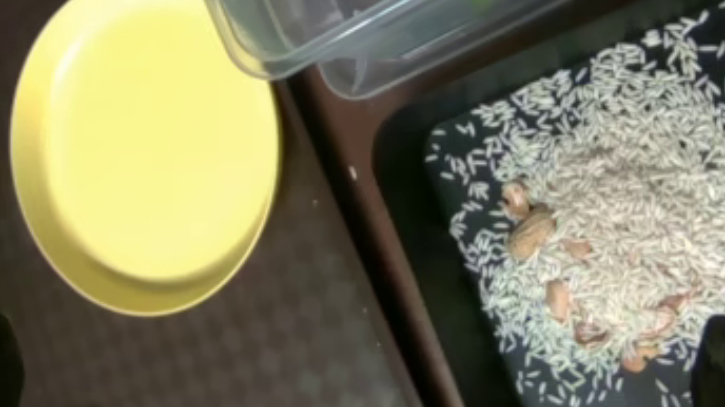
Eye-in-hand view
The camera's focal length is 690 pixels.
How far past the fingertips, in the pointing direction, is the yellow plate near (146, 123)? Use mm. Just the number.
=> 278
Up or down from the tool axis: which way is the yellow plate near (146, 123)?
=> down
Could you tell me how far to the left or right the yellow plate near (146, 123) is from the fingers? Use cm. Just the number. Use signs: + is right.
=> -11.5
